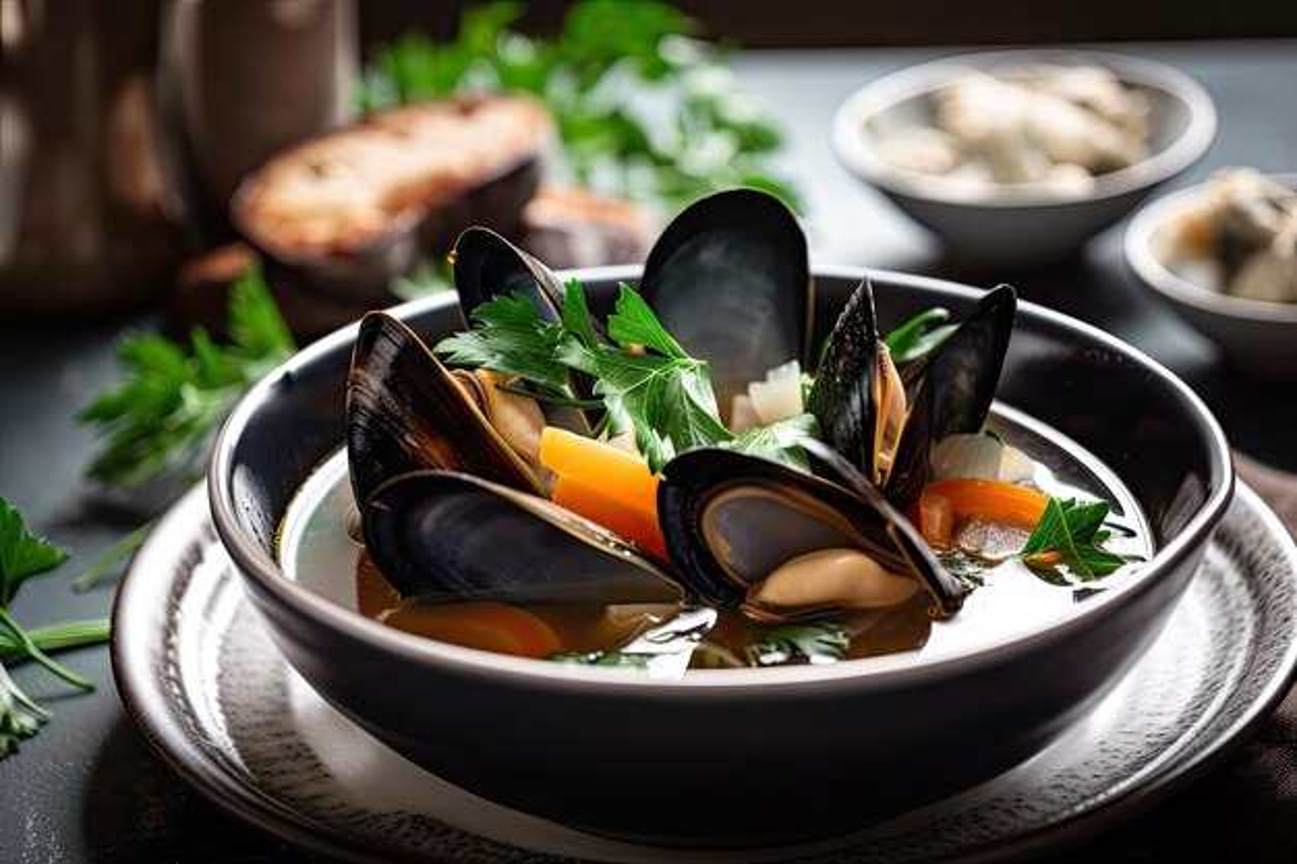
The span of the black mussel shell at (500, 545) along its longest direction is 57 mm.
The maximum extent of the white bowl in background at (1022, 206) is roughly 111 mm.
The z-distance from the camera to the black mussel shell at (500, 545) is 460 mm.
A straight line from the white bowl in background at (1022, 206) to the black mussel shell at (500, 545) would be 355 mm long.
